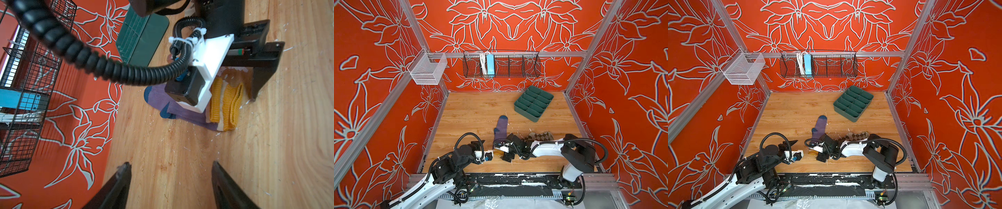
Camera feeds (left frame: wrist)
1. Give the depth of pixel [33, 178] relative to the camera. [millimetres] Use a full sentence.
Pixel [33, 178] is at a depth of 457 mm.
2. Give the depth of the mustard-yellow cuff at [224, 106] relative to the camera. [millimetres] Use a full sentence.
The mustard-yellow cuff at [224, 106] is at a depth of 222 mm.
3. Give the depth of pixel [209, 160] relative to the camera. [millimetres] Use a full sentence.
Pixel [209, 160] is at a depth of 231 mm.
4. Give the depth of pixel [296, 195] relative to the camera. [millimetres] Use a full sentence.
Pixel [296, 195] is at a depth of 145 mm.
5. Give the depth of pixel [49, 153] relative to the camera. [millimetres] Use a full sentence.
Pixel [49, 153] is at a depth of 487 mm.
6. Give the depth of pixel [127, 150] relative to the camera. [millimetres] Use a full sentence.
Pixel [127, 150] is at a depth of 474 mm.
